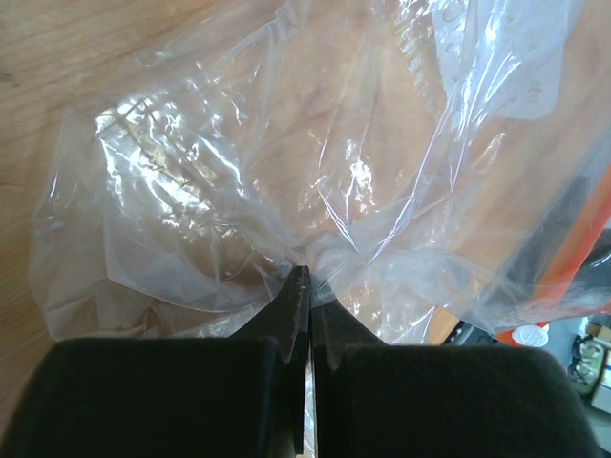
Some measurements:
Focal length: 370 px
Relative to the camera, the point at column 480, row 165 sits at a depth of 230 millimeters.
The point at column 8, row 276 and the point at column 500, row 133 differ in depth, and the closer of them is the point at column 8, row 276.
Seen from the camera, of the point at column 525, row 359 and the point at column 237, row 15 the further one is the point at column 237, row 15.
The distance of the point at column 139, row 285 from the point at column 500, row 133 is about 232 millimeters.
The Euclidean distance from the point at column 455, row 219 to the point at column 237, row 15 measures 166 millimeters.
In this image, the depth of the point at column 455, row 219 is roughly 221 millimeters.
Measured point to point, the point at column 480, row 165 and the point at column 8, row 276 are 233 millimeters apart.
